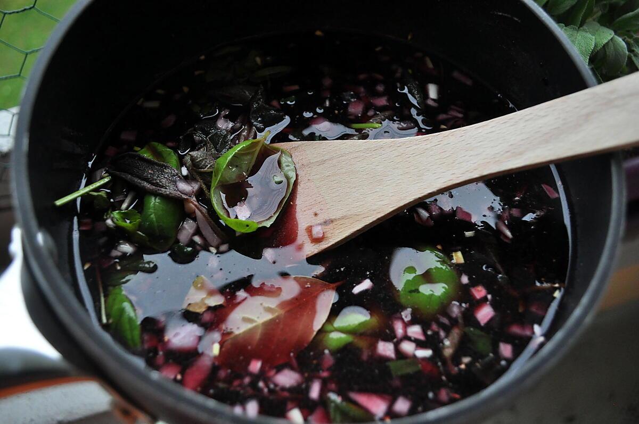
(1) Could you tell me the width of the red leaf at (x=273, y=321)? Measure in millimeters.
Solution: 35
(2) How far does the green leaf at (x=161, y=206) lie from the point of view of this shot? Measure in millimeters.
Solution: 338
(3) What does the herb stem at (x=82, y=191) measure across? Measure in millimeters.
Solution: 3
